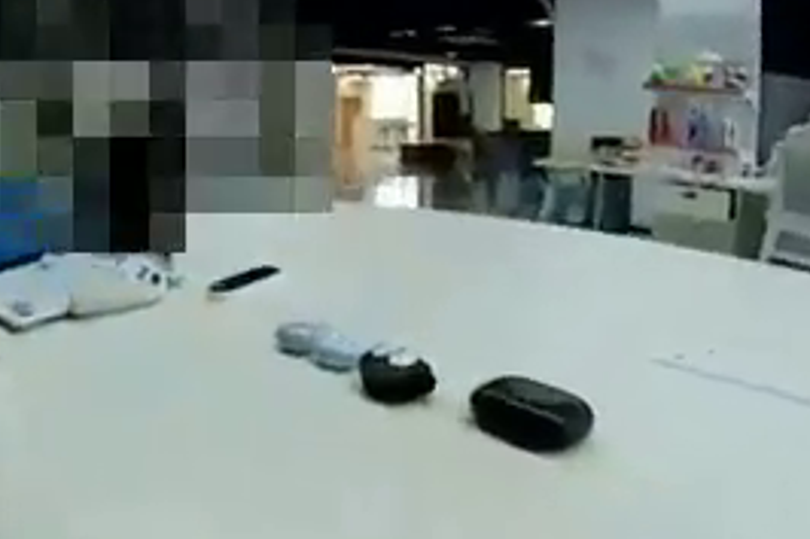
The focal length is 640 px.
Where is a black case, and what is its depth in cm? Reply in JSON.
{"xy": [534, 415], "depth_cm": 43.5}
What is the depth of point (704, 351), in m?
0.62
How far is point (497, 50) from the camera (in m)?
5.54
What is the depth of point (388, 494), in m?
0.38
